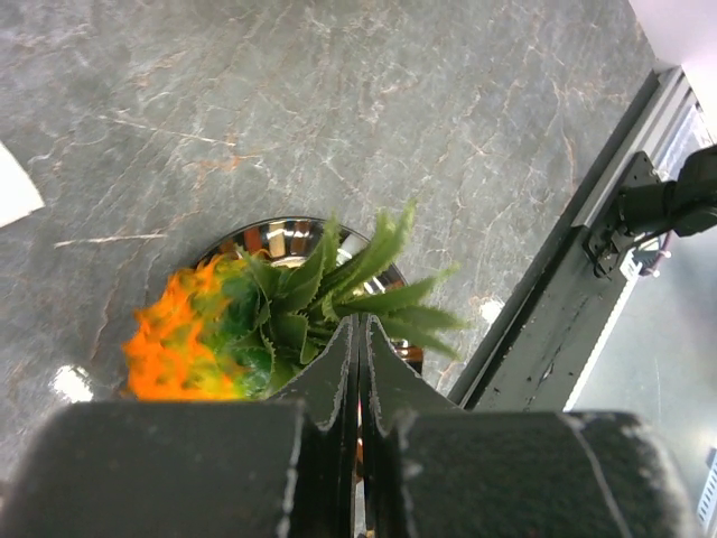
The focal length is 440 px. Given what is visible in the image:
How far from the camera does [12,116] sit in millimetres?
278

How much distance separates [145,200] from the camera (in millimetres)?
313

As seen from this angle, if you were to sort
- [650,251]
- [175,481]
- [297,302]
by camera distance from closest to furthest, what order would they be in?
[175,481]
[297,302]
[650,251]

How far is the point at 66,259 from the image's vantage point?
0.946ft

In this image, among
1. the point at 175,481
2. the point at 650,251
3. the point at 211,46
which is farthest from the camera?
the point at 650,251

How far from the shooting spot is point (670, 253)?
649mm

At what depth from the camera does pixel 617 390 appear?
1.883 ft

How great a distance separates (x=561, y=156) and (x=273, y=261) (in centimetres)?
40.2

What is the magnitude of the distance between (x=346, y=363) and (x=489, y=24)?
51.5cm

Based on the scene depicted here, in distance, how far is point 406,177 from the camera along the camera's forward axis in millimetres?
427

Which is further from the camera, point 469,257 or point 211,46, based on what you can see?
point 469,257

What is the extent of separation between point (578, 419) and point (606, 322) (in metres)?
0.61

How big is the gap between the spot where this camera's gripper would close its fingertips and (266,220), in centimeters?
22.9

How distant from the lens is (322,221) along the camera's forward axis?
352mm

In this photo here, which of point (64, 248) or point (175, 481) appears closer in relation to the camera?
point (175, 481)

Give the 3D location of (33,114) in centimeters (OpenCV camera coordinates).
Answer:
(-21.7, -10.1, 28.3)

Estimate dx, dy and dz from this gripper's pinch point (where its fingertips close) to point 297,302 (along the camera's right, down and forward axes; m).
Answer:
(-0.028, -0.005, 0.047)

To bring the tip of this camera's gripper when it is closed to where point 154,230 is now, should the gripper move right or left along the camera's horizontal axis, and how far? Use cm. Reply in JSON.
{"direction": "left", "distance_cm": 15.1}

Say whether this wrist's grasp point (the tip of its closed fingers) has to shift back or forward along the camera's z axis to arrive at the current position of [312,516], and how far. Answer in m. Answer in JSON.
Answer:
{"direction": "back", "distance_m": 0.102}

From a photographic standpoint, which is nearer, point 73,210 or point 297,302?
point 297,302

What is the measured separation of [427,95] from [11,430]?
433 mm

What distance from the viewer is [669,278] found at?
65.2 centimetres

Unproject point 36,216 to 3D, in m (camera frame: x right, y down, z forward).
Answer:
(-0.213, -0.035, 0.282)

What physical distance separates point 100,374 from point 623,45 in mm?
759

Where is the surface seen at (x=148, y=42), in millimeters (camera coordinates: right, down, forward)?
(-159, -168, 319)

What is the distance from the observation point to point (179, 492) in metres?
0.03

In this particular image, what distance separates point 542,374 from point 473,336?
0.377 feet
